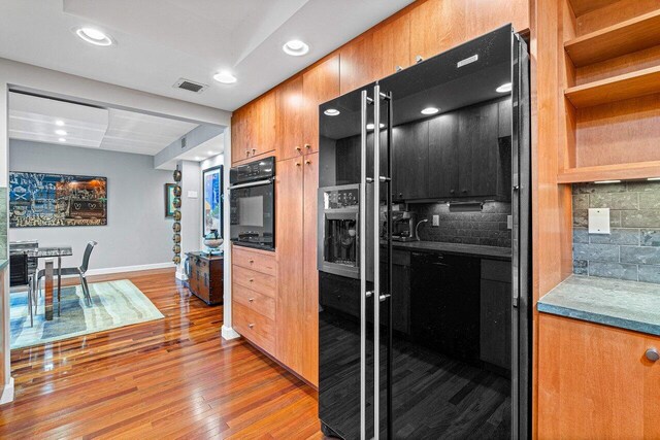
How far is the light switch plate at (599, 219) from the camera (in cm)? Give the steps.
Endpoints: (599, 207), (599, 234)
Actual span ≈ 12.1 cm
Apparent span = 234 - 207 = 27 px
Focal length ≈ 310 px
Distance from the camera = focal length · actual span / apparent span = 310 · 12.1 / 27 = 138.9 cm
